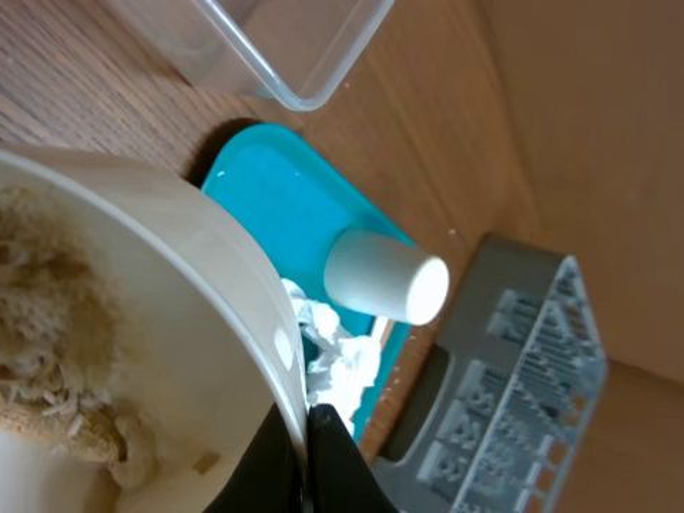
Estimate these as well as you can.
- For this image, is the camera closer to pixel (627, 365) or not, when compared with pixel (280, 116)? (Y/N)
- N.
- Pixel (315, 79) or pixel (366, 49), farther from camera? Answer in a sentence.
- Of the two, pixel (315, 79) and pixel (366, 49), the farther is pixel (366, 49).
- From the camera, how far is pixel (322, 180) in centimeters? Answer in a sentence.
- Looking through the camera, pixel (322, 180) is about 37.0 centimetres away.
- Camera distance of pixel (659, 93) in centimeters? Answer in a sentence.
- Measured from the camera, pixel (659, 93) is 47.5 centimetres away.
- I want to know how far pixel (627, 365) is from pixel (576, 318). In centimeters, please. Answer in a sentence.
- The actual distance between pixel (627, 365) and pixel (576, 318) is close to 53.0 centimetres.
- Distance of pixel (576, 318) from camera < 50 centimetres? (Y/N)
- N.
